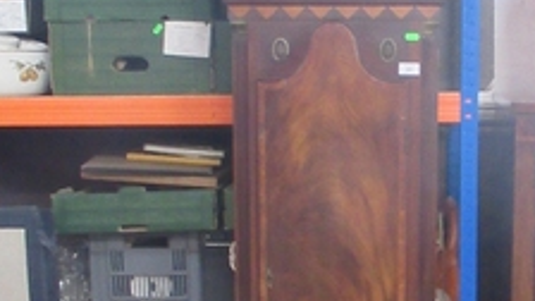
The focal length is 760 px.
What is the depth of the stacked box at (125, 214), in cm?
136.3
